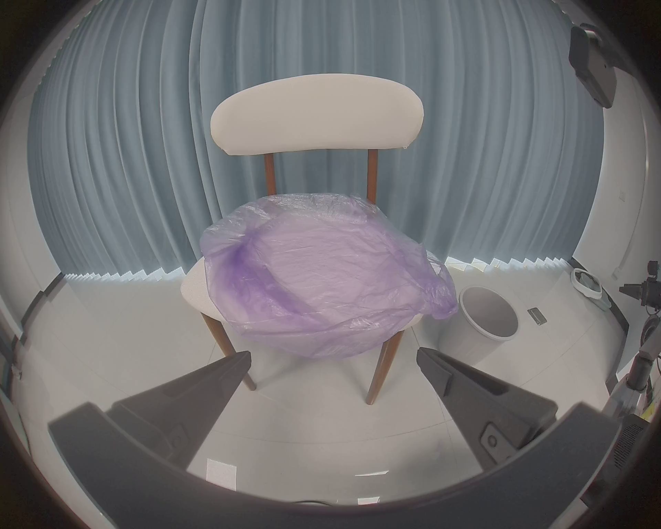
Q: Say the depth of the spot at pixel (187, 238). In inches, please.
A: 30.8 in.
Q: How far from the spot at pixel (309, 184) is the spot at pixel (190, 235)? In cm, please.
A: Just about 65.1 cm.
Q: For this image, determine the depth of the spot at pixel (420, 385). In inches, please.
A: Somewhere near 18.4 in.
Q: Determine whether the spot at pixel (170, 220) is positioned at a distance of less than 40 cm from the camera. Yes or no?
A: No
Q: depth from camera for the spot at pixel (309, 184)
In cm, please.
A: Approximately 64.9 cm.
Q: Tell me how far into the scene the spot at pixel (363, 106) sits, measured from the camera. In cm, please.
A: That's 28.9 cm.
